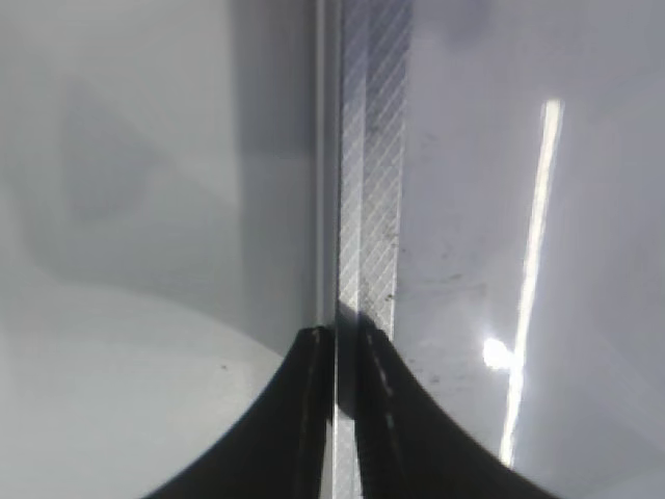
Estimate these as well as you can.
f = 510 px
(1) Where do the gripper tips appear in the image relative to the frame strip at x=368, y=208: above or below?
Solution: Below
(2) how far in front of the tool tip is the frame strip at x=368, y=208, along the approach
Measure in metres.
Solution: 0.007
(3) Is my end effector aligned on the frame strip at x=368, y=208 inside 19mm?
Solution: No
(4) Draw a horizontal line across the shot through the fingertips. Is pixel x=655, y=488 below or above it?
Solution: Below
